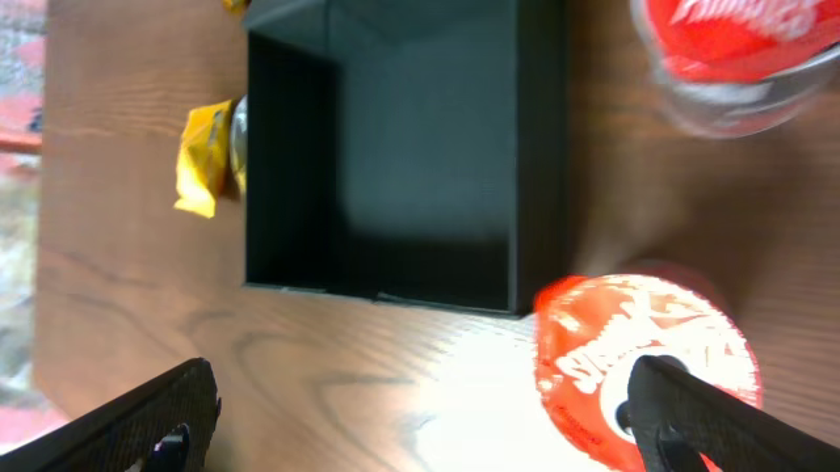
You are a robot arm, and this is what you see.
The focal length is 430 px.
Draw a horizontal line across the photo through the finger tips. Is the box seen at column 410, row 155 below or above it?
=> above
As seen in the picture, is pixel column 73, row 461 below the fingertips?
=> yes
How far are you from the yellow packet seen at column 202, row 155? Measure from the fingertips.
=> ~38.7 centimeters
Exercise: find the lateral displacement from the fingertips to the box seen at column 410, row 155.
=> 0.6 centimeters left
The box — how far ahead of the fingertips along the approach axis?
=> ~23.3 centimeters
